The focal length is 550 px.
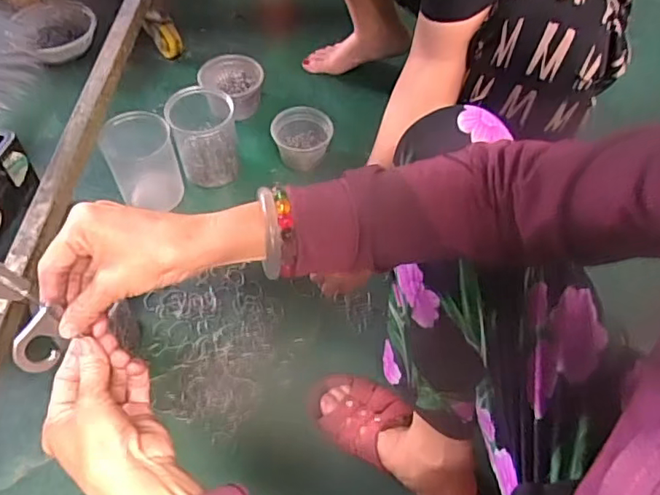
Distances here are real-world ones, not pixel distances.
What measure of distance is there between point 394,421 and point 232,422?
21.1 centimetres

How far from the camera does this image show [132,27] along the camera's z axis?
3.071ft

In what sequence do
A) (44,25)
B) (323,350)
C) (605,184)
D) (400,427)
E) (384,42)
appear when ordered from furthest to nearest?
(44,25) > (384,42) > (323,350) > (400,427) > (605,184)

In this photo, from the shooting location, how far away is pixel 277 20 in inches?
50.43

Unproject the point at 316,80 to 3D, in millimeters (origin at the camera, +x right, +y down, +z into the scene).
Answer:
(-27, -336, 1113)

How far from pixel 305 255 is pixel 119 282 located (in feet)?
0.397

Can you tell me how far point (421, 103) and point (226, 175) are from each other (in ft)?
1.358

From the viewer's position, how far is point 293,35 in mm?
1278

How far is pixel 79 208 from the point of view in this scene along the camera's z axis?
13.87 inches

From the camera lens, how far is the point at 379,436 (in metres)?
0.644

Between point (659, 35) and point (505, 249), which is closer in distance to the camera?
point (505, 249)

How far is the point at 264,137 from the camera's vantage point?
1.063m

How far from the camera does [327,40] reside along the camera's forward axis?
1.275 m

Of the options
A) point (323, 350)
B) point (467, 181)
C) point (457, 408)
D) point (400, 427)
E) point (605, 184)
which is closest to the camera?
point (605, 184)

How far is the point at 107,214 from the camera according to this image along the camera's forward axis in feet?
1.159

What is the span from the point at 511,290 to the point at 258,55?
966 mm

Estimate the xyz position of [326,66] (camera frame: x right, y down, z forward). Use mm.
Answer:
(-7, -370, 1131)

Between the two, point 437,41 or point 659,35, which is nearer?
point 437,41

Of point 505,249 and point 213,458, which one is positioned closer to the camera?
point 505,249

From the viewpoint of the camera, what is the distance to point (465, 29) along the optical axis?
0.566m

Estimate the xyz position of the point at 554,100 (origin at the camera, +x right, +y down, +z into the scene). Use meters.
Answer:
(0.219, -0.144, 0.542)

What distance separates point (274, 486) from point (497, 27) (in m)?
0.571
